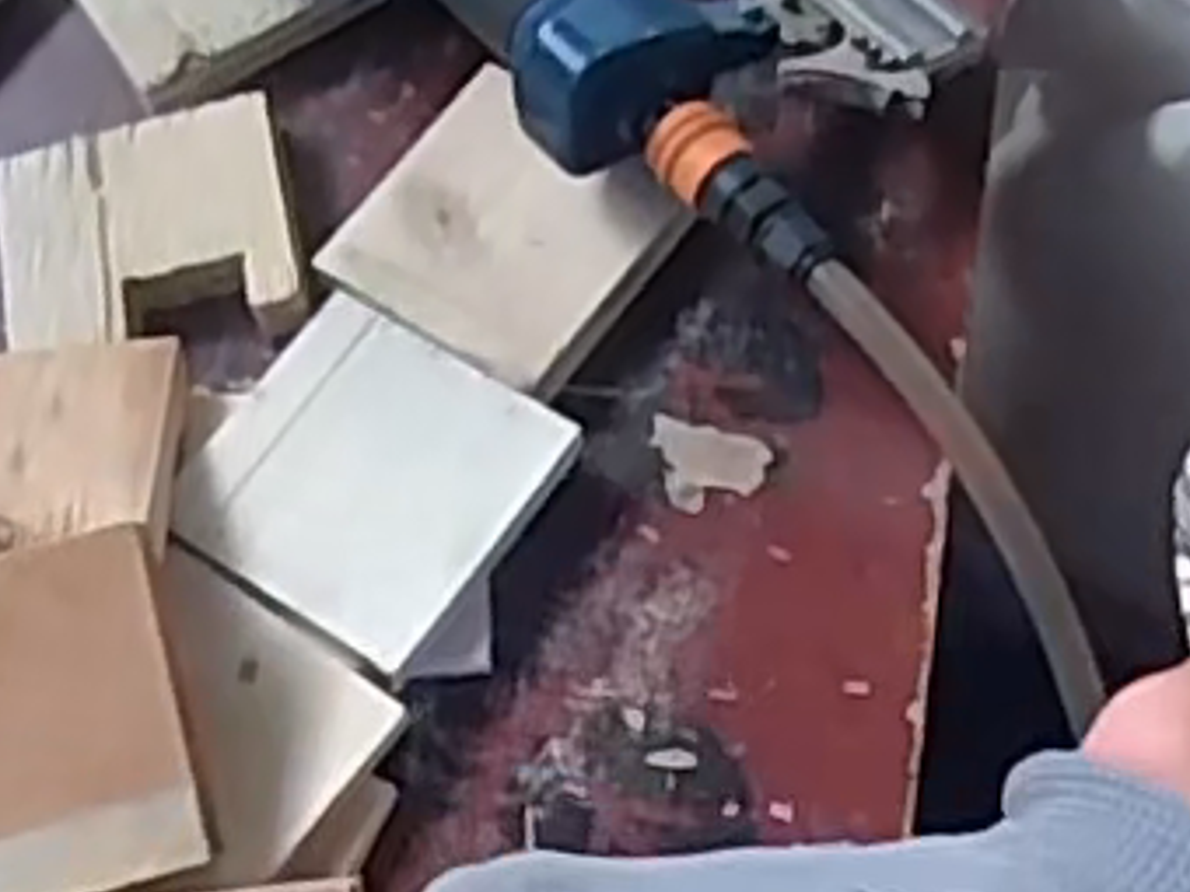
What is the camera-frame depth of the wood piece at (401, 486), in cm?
56.6
